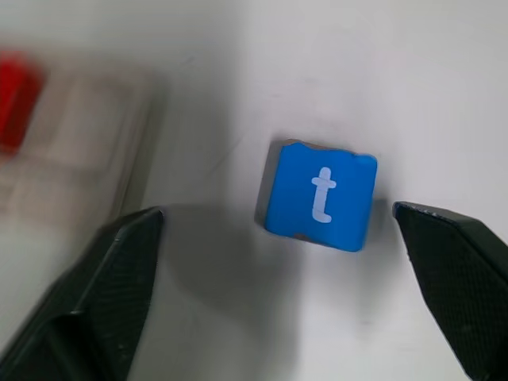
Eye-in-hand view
<question>The blue block — how wide is it in reality? Answer in millimetres.</question>
<answer>33 mm</answer>
